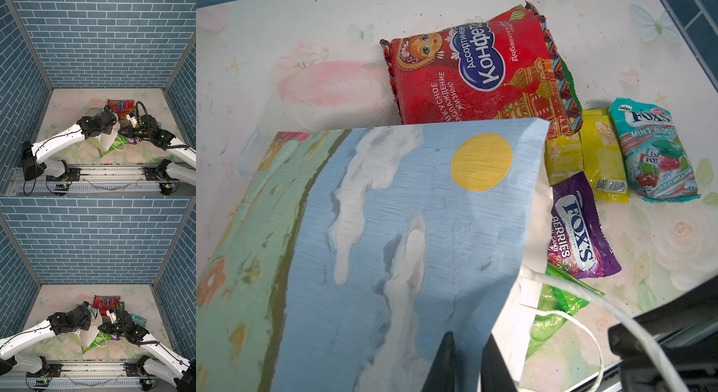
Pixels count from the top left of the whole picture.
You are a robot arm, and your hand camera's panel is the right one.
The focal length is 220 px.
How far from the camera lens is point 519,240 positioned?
0.090 meters

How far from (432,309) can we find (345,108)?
0.349m

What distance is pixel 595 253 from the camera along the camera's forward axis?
253 millimetres

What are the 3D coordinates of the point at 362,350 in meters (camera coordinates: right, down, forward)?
(-0.041, 0.064, 0.095)

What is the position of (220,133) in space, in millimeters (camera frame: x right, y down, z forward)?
(-333, -83, 334)

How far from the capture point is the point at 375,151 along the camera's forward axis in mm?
151

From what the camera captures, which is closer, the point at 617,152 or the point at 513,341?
the point at 513,341

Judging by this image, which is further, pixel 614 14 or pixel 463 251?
pixel 614 14

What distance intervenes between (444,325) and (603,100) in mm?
447

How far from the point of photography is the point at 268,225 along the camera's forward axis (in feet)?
0.499

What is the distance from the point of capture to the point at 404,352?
8.7 cm

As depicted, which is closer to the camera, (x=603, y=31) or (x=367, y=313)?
(x=367, y=313)

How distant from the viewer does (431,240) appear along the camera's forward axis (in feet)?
0.342

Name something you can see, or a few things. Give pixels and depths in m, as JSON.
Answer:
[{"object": "purple packet", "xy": [582, 234], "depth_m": 0.260}, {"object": "yellow packets", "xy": [602, 156], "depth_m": 0.319}]

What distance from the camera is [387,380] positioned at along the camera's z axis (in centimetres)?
8.7

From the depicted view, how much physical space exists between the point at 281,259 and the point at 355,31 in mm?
388

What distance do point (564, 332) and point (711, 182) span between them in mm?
356

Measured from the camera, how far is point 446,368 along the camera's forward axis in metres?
0.067
